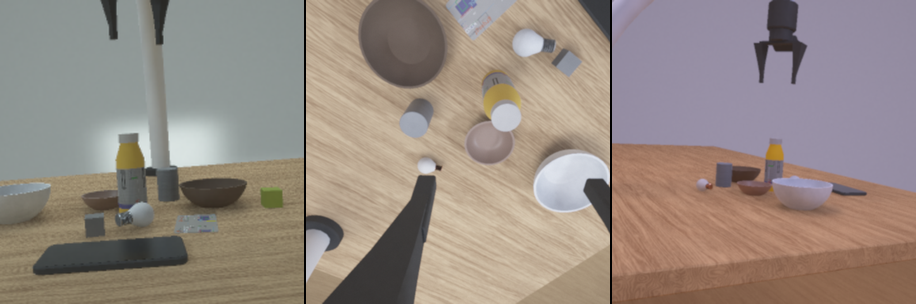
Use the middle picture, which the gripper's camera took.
In this picture, how far from the camera is the bottle at <501, 101>? Answer in a sentence. -> Its depth is about 0.245 m.
What's the camera depth reading for the bowl at <403, 42>? Tell me briefly. -> Somewhere near 0.324 m.
What distance separates the bottle at <501, 101> from the block at <566, 62>? Tell me briefly. -> Roughly 0.130 m in a straight line.
In this picture, how far from the camera is the block at <566, 62>? Tell me briefly. -> Maybe 0.305 m.
The bulb at <531, 43>: less than 0.7 m from camera? (yes/no) -> yes
Work out how far the surface at <476, 137> is from the camera's viewpoint. Answer in a sentence. -> I'd estimate 0.389 m.
From the viewpoint of this shot, is the cylinder at <417, 118> under 0.2 m away? (yes/no) -> no
